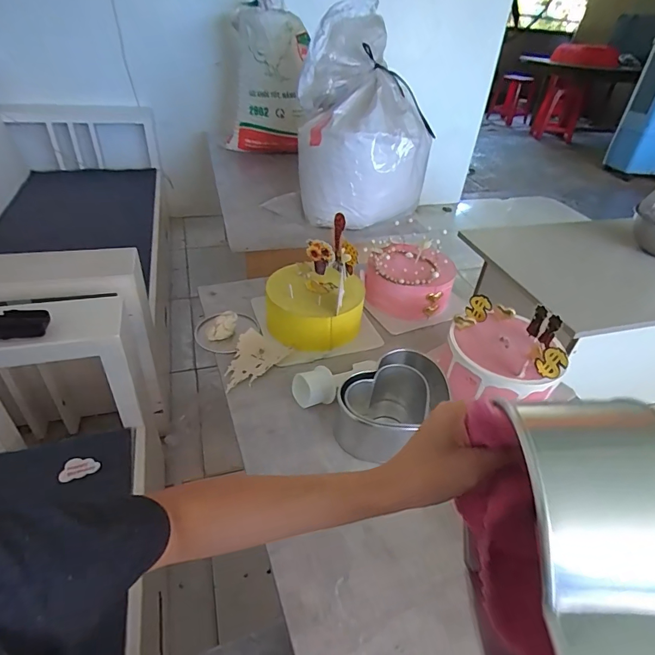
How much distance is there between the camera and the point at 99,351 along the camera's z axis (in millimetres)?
675

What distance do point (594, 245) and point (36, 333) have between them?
1.474 metres

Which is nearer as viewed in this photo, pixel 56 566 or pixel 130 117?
pixel 56 566

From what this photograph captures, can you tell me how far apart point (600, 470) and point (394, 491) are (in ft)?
0.421

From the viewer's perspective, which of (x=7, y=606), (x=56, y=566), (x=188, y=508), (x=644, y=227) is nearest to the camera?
(x=7, y=606)

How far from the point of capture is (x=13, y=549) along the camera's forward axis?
0.743 feet

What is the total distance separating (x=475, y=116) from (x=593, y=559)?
266.2 centimetres

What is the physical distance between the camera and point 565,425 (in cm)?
23.6

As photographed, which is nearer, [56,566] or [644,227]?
[56,566]

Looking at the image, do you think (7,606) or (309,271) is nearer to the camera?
(7,606)

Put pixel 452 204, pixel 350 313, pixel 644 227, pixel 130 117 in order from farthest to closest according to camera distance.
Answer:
pixel 452 204 > pixel 130 117 > pixel 644 227 > pixel 350 313

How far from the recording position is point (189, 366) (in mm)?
1362

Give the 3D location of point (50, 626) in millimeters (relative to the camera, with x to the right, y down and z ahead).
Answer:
(-166, 179, 248)

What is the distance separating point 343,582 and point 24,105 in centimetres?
201.0

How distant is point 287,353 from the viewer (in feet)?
2.356

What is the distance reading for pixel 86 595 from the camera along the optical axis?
27.1 cm

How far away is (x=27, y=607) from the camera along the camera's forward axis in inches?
9.10

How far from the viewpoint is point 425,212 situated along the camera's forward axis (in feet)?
8.071

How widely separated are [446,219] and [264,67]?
4.852ft

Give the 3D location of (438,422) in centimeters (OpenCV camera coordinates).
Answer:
(8.1, 6.9, 30.2)

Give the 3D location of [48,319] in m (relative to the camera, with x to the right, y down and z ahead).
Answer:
(-0.451, -0.014, 0.669)

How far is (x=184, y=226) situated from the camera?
2226 mm

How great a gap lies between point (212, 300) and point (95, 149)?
1.327 meters
